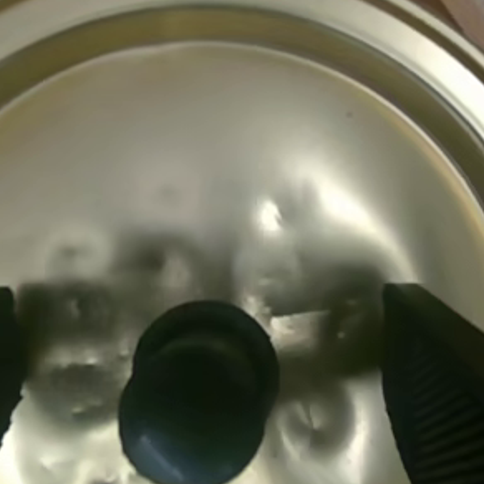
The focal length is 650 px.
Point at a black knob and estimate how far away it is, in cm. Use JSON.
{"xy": [201, 390], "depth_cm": 10.1}
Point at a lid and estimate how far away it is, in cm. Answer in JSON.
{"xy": [150, 130], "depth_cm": 13.5}
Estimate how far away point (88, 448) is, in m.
0.125
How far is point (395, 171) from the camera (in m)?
0.135
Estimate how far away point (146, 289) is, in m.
0.128
